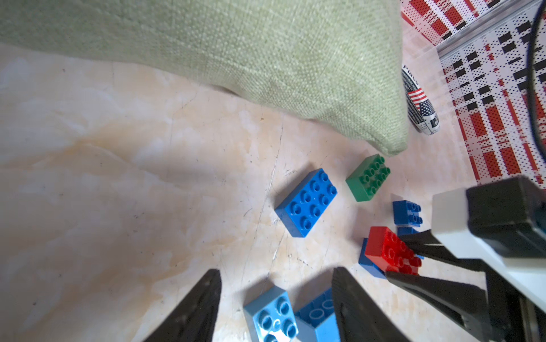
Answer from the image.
I'm aiming for the green brick at pixel x=368, y=177: left or right from here?
right
I'm aiming for the blue eight-stud brick at pixel x=307, y=202: left or right from here?
right
I'm aiming for the small dark blue brick at pixel x=407, y=211: left or right from here?
right
which direction should the robot hand go, and how much, to face the light blue two-by-two brick at pixel x=272, y=313 straight on
left 0.3 centimeters and down 6.6 centimeters
How much more forward travel do the fingers need to be level with the small dark blue brick at pixel x=407, y=211?
about 15.3 centimeters
